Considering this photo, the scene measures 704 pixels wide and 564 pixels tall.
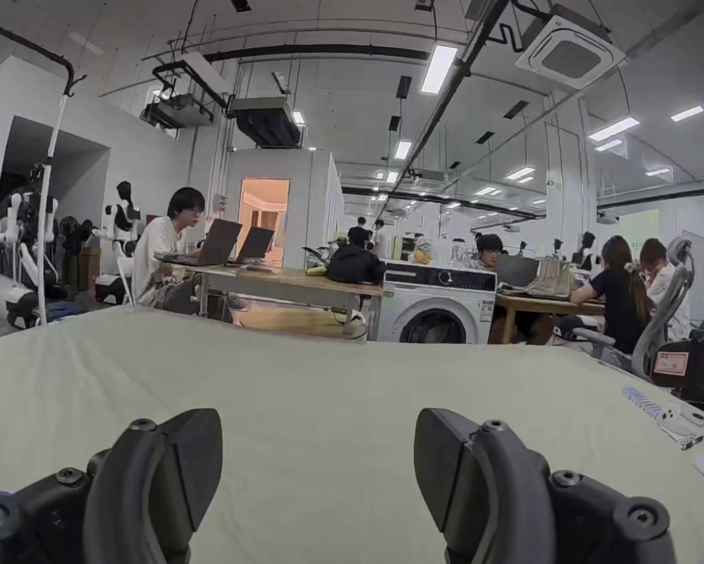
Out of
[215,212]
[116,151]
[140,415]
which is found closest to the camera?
[140,415]

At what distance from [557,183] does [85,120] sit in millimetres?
8920

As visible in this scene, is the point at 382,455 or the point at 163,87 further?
the point at 163,87

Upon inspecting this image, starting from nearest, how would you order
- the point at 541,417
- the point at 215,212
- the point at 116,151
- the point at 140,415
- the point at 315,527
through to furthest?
the point at 315,527, the point at 140,415, the point at 541,417, the point at 116,151, the point at 215,212

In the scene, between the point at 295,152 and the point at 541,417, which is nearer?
the point at 541,417

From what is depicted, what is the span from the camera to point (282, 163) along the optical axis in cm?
583.1

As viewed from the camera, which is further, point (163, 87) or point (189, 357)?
point (163, 87)

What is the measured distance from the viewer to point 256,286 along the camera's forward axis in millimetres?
1227

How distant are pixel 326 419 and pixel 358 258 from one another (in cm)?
90.2

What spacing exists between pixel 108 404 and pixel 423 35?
479.1 cm

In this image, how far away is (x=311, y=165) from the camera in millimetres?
5914

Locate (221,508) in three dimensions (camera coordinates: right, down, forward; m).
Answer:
(-0.137, 0.256, 0.241)

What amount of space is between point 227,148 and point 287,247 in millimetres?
2613

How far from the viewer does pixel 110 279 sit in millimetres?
2720

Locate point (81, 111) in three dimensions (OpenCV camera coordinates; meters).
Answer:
(-3.903, -2.585, 2.538)

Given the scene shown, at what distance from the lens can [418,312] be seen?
137.6 centimetres

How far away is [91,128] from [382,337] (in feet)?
16.445

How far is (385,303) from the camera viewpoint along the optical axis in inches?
53.81

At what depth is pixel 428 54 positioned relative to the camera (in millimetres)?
3070

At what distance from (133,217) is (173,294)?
2.278 m

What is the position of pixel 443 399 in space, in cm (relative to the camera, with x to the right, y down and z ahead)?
(20.7, 25.5, 59.7)

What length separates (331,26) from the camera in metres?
3.159

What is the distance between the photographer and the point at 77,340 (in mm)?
524
